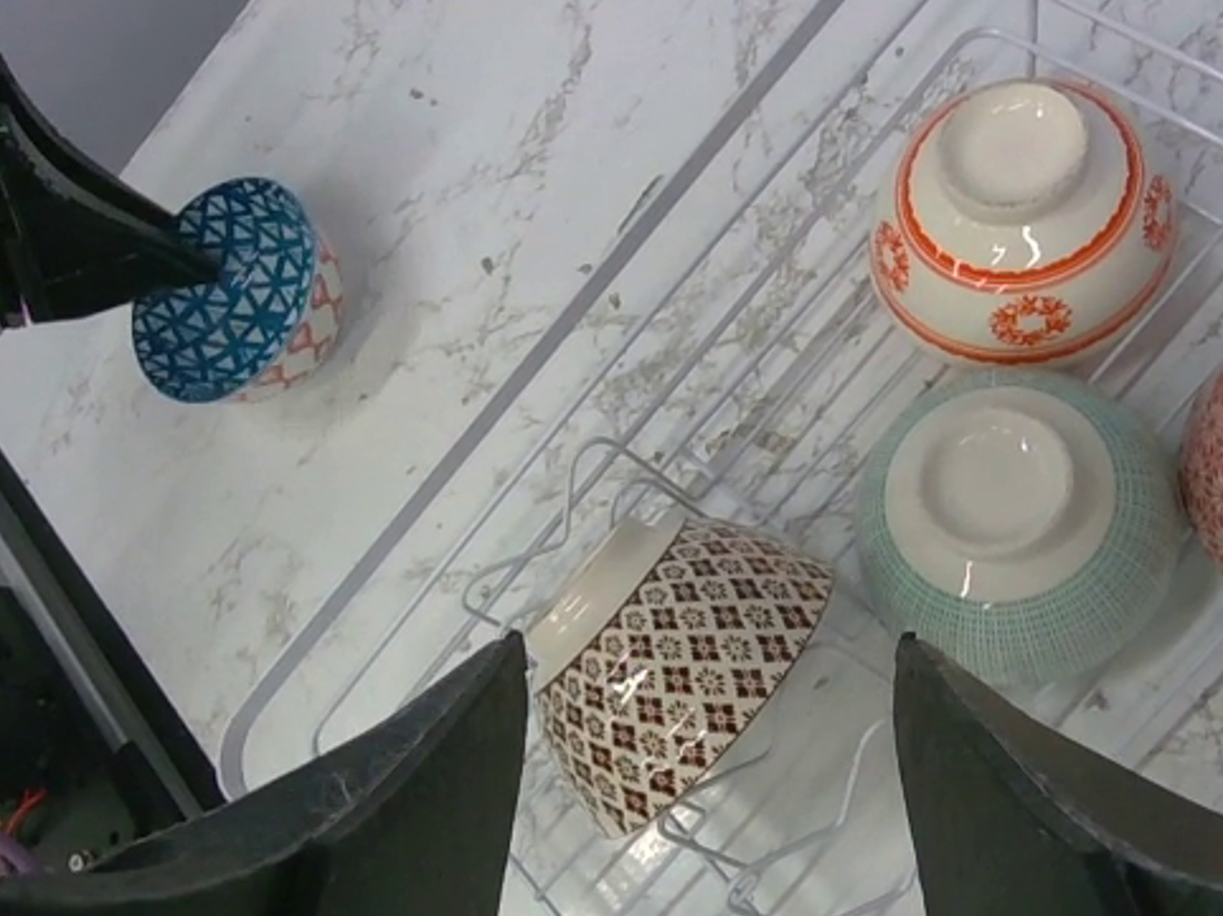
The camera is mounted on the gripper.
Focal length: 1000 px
What's the brown-patterned ceramic bowl at (666, 643)'s width? Answer in a sentence.
The width across the brown-patterned ceramic bowl at (666, 643) works out to 3.6 in.
Measure the straight-line distance from the blue bowl at (204, 338) to the brown-patterned ceramic bowl at (666, 643). Answer in a sentence.
The distance separating the blue bowl at (204, 338) and the brown-patterned ceramic bowl at (666, 643) is roughly 13.9 in.
Need depth of the brown-patterned ceramic bowl at (666, 643) from the camera. Answer in a sentence.
The camera is separated from the brown-patterned ceramic bowl at (666, 643) by 11.1 in.
